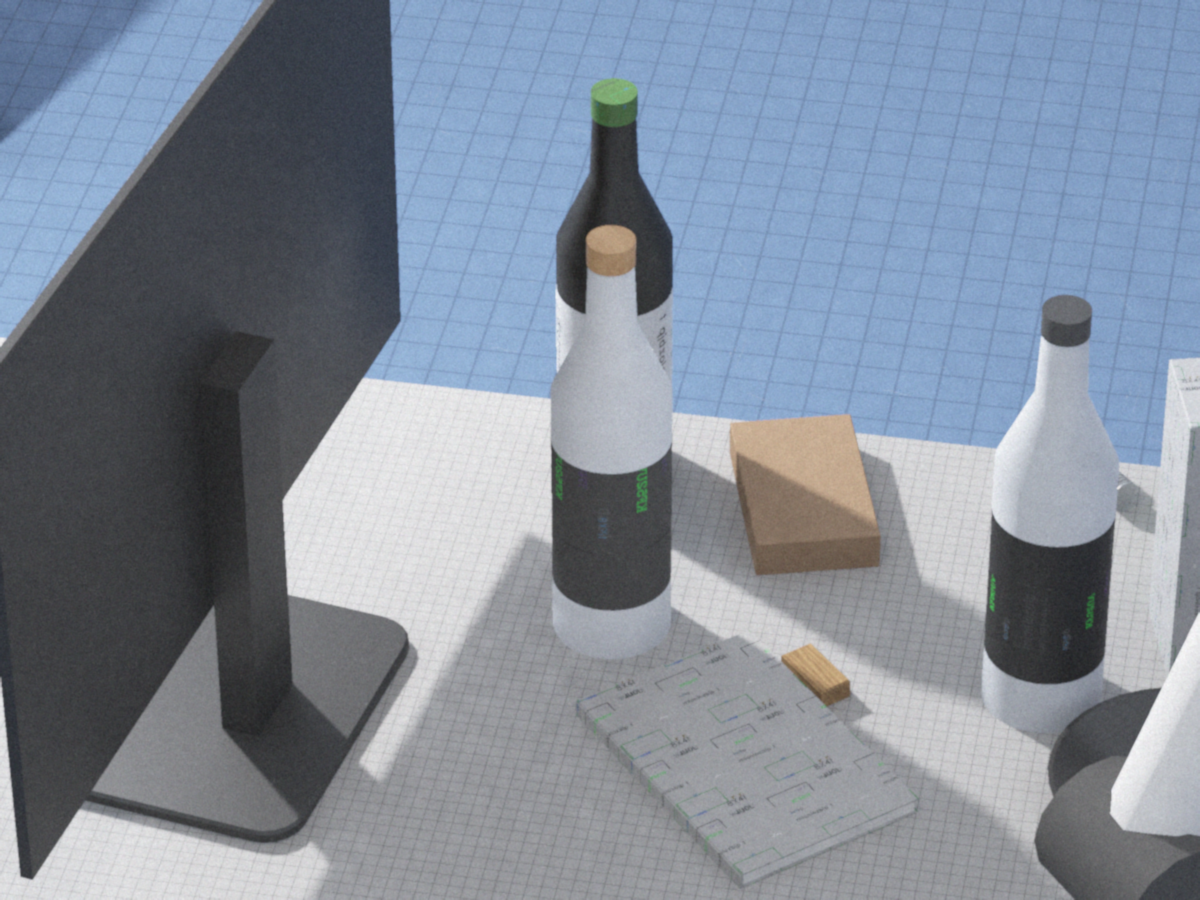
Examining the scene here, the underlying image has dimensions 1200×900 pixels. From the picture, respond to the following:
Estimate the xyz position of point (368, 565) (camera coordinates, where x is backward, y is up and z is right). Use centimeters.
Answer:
(-328.5, -7.5, -15.1)

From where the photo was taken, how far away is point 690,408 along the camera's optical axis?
4.68m

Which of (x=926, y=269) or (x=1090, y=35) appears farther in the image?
(x=1090, y=35)

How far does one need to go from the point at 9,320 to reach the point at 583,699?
1.74 m

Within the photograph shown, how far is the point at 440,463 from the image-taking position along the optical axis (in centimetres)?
337.1

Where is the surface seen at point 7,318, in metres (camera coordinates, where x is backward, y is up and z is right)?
(-4.792, 0.125, -0.564)

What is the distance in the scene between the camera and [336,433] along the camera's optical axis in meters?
3.40

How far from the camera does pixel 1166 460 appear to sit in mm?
3152

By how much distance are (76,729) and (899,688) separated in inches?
22.27

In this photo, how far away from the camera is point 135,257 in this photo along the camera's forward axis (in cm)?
284.1

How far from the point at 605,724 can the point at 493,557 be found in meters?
0.20

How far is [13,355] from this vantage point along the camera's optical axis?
8.863 ft

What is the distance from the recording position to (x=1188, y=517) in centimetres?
311.0

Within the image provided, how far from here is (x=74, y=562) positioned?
284.9 centimetres

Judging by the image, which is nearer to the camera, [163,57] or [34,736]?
[34,736]

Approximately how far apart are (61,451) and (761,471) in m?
0.66

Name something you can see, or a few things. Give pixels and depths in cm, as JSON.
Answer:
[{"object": "box", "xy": [804, 495], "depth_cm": 329.9}, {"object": "book", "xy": [746, 758], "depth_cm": 311.6}]

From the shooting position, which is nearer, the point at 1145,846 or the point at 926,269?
the point at 1145,846
